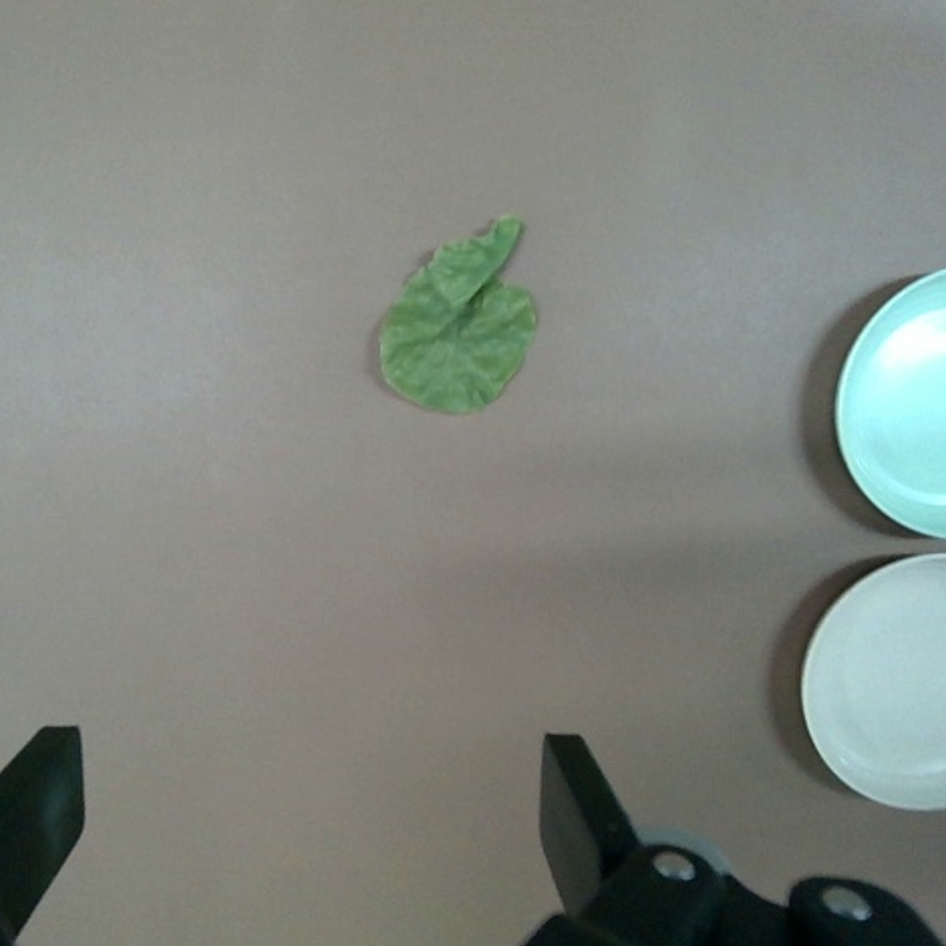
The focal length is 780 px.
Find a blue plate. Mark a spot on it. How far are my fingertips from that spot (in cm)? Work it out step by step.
Where the fingertips would meet: pixel (313, 772), depth ≈ 16.4 cm
Blue plate: pixel (916, 403), depth ≈ 57.5 cm
Ahead = object depth - fingertip depth = 57.5 - 16.4 = 41.1 cm
Right of the fingertips ≈ 42.2 cm
Down from the fingertips ≈ -11.7 cm
Straight-line distance = √(ahead² + right² + down²) = √(41.1² + 42.2² + (-11.7)²) = 60.1 cm
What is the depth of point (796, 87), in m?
0.556
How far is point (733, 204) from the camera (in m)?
0.564
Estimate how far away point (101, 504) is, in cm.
58.6
